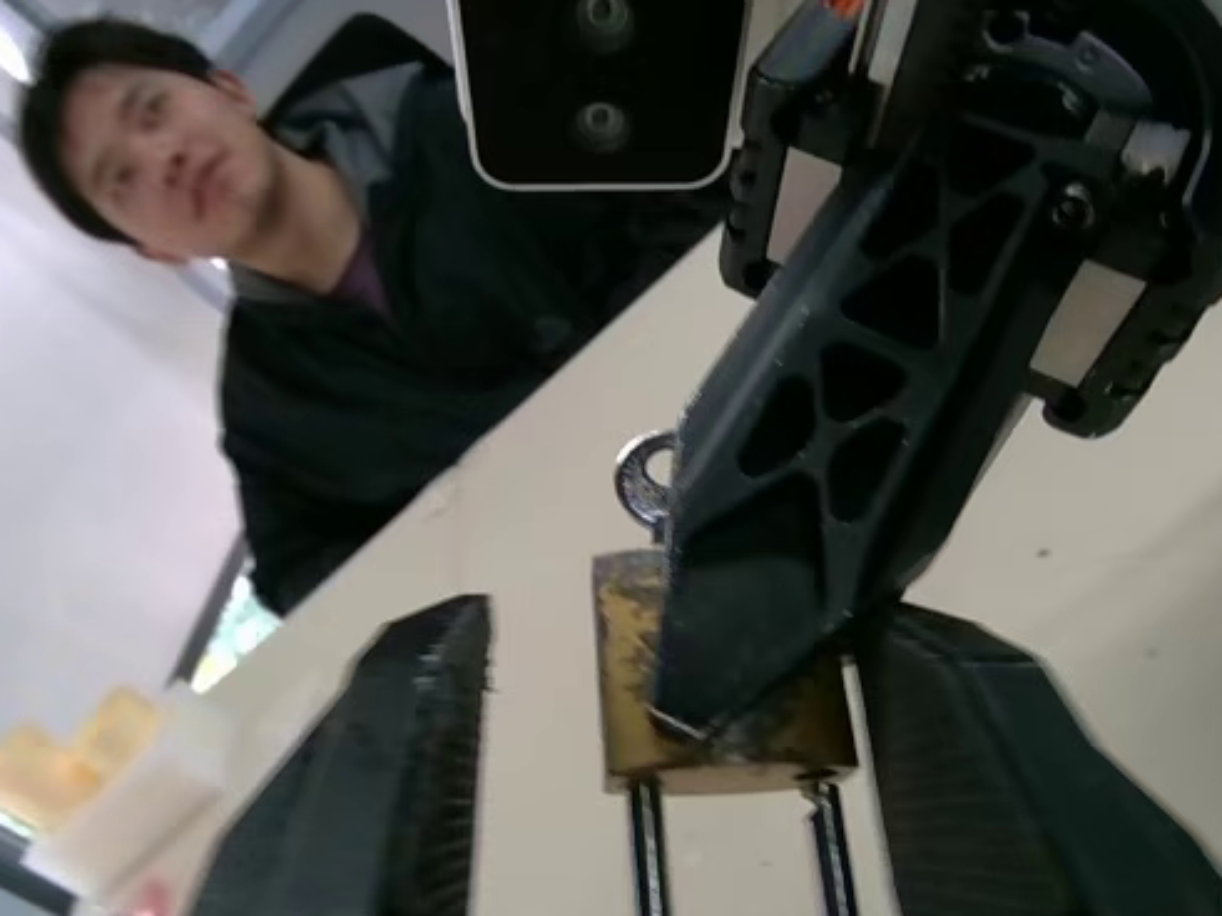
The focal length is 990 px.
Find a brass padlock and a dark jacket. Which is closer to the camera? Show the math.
Brass padlock: pixel (792, 740), depth ≈ 8.9 cm
Dark jacket: pixel (352, 404), depth ≈ 88.4 cm
Depths: 8.9 < 88.4
Closer: brass padlock
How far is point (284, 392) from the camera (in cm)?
89.2
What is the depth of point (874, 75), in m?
0.108
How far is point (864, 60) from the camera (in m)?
0.110
